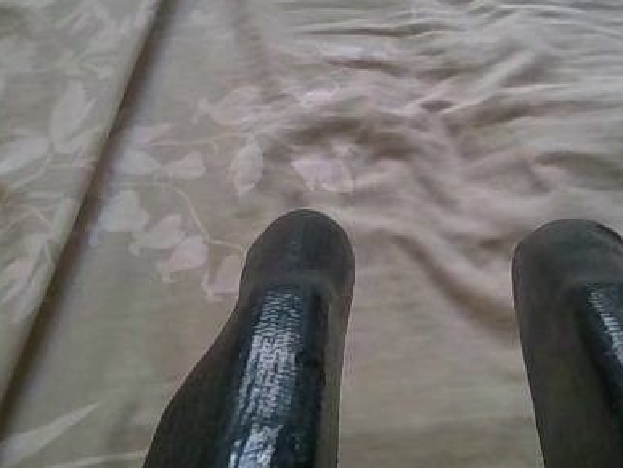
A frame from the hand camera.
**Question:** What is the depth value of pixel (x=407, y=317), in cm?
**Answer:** 30.0

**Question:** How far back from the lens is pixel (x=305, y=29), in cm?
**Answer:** 42.7

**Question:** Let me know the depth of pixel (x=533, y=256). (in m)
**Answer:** 0.093

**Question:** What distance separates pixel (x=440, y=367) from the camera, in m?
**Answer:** 0.283

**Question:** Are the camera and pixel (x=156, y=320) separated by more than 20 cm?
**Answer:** Yep.

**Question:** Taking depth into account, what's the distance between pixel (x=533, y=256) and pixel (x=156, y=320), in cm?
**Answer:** 25.5

